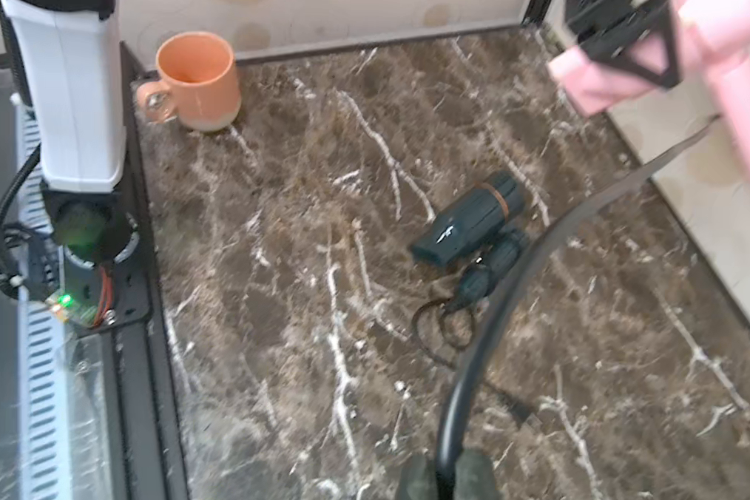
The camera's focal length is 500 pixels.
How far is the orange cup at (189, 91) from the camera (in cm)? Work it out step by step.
Real span ≈ 11.5 cm
Edges: (183, 124), (201, 32)
Apparent span = √((201 − 183)² + (124 − 32)²) = 94 px
Depth = focal length × real span / apparent span = 500 × 11.5 / 94 = 61.2 cm
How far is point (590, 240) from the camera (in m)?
0.726
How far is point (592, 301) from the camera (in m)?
0.673
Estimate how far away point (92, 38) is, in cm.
32.6
